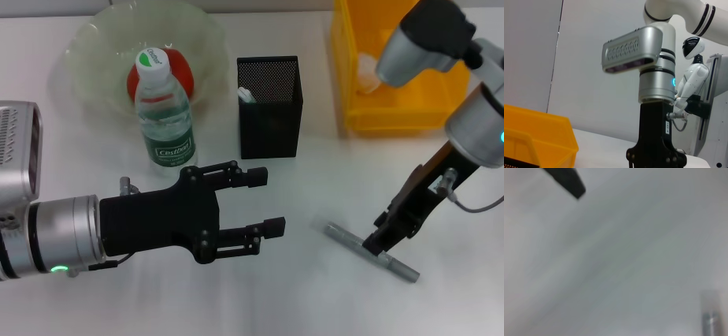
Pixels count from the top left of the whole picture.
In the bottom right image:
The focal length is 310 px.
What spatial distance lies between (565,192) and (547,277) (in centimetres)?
8.8

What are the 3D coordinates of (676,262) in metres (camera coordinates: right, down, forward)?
(0.051, 0.009, 0.259)

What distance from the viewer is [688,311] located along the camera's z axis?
245 mm

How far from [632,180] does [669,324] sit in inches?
5.43

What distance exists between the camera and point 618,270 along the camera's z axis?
27.4 cm

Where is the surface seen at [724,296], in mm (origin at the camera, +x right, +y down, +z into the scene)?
(86, 35, 240)

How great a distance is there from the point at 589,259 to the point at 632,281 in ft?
0.156

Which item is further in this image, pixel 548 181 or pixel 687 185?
pixel 548 181

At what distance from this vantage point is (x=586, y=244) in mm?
290

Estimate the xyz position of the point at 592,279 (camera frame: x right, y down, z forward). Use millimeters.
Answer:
(-21, 25, 279)

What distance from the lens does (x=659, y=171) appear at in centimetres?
28.8

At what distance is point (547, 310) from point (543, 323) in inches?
0.46

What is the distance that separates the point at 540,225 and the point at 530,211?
2.2 centimetres

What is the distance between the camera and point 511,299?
0.302 m

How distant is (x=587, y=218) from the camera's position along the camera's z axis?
0.298 meters

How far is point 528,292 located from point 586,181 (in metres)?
0.123

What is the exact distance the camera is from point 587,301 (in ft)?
0.903

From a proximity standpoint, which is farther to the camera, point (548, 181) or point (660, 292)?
point (548, 181)

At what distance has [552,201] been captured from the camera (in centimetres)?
31.7

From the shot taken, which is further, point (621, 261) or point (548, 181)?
point (548, 181)

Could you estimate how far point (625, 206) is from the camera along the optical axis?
28.8cm
